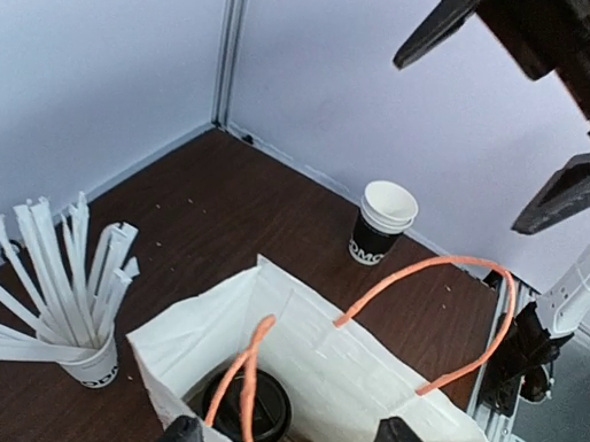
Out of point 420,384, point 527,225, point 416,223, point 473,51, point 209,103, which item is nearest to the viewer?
point 527,225

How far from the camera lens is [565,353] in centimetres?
59.6

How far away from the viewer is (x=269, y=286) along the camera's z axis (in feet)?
0.898

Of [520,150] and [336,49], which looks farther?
[336,49]

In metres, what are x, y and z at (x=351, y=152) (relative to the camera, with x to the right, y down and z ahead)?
(0.115, -0.140, 0.772)

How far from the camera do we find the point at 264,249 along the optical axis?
0.629 m

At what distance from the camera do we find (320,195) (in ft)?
2.469

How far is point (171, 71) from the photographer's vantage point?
0.678 metres

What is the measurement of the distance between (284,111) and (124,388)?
0.616 meters

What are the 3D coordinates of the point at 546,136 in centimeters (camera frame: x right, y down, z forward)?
(42.1, -14.5, 54.3)

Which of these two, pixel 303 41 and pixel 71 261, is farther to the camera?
pixel 303 41

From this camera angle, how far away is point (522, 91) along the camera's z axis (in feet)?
1.736

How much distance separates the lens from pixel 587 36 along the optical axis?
13.0 centimetres

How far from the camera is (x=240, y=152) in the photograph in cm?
80.0

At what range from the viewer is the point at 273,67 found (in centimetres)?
75.6

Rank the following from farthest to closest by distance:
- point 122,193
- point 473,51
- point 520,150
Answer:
point 122,193 > point 520,150 > point 473,51

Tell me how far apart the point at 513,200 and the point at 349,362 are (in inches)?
21.30

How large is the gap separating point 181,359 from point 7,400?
315mm

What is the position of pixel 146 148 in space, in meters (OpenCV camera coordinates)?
(-0.300, -0.149, 0.736)

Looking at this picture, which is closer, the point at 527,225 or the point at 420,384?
the point at 527,225

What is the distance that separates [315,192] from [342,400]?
1.673 ft

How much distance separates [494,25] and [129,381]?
0.508 metres

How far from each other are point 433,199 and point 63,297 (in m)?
0.652
